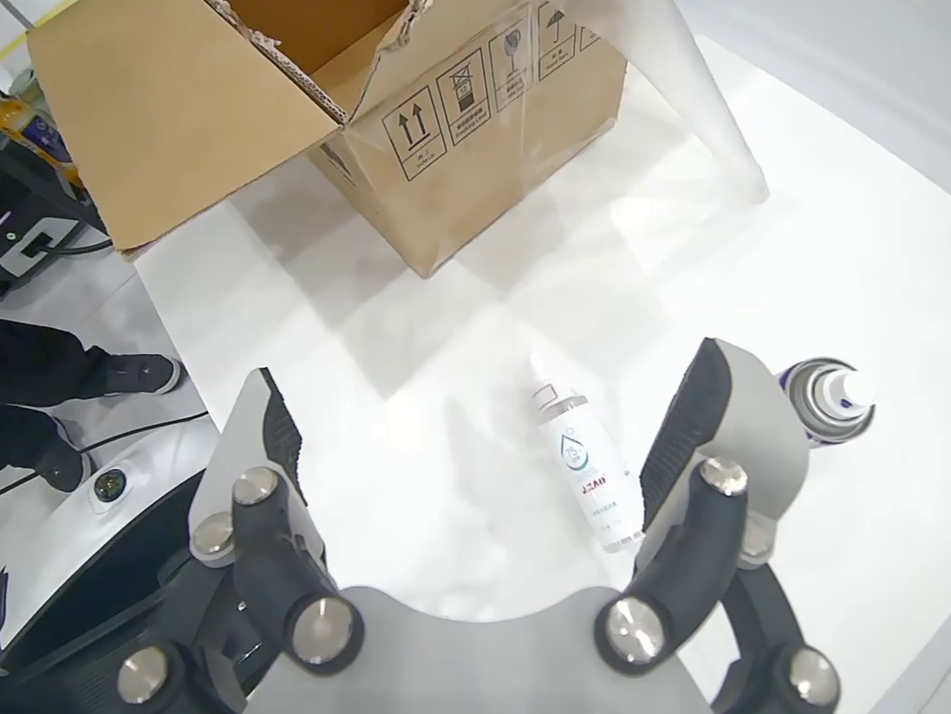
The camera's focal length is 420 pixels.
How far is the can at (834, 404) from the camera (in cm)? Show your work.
Actual size ≈ 4.1 cm
Edges: (811, 359), (852, 439)
Apparent size = √((852 - 811)² + (439 - 359)²) = 90 px
Depth = focal length × actual size / apparent size = 420 × 4.1 / 90 = 19.1 cm
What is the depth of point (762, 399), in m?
0.085
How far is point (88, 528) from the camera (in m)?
0.540
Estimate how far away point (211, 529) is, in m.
0.077
